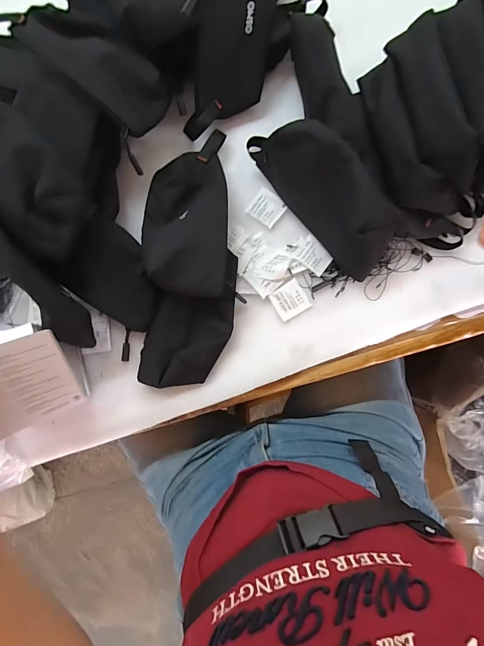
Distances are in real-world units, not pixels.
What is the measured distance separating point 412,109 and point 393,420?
0.378m

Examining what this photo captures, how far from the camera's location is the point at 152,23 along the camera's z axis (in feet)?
1.224

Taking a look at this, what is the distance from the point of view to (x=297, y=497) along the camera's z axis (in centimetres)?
31.9

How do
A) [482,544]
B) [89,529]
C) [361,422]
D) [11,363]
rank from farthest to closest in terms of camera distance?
[89,529]
[482,544]
[361,422]
[11,363]

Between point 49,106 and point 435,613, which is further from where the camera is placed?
point 49,106

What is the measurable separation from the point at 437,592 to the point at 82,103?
53.3 centimetres

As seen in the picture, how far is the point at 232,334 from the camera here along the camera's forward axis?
413 millimetres

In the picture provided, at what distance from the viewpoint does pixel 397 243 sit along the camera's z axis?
39.9cm

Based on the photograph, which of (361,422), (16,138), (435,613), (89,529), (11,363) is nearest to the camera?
(435,613)

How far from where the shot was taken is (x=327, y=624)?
0.707 ft

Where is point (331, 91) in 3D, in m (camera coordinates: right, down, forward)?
(0.093, -0.239, 0.348)

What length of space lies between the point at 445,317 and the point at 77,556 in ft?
4.544

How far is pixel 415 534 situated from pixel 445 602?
89 millimetres

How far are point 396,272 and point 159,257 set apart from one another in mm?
277

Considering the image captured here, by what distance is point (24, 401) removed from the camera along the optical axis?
0.291 metres

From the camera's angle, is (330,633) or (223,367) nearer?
(330,633)

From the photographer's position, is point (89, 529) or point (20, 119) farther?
point (89, 529)

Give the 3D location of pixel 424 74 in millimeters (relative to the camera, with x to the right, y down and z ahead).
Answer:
(188, -255, 346)

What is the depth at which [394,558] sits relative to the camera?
260mm

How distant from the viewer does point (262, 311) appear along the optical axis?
41.3 centimetres

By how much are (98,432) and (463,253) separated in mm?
493

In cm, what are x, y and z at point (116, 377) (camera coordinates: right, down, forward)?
(-15.8, 6.9, 42.6)

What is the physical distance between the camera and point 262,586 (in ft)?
0.847
